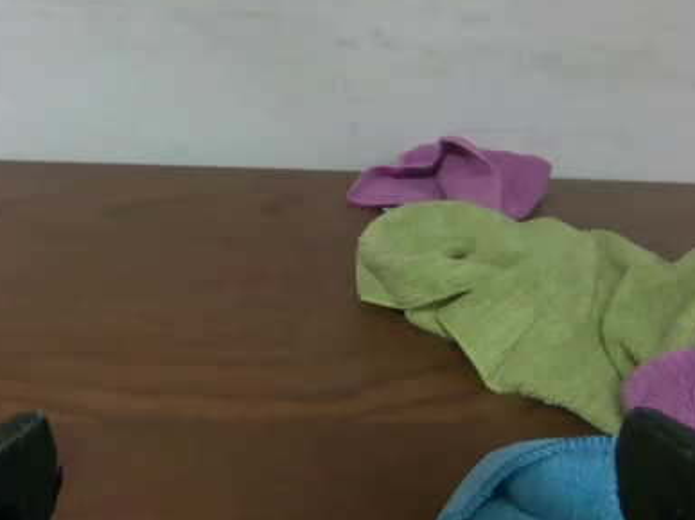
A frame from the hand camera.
How far am I from the blue cloth seen at (530, 515), measured at the fingertips? Use centimeters. Just the number.
16.1

How far am I from the green cloth seen at (561, 305), measured at the fingertips? Use centimeters. Just the number.
30.4

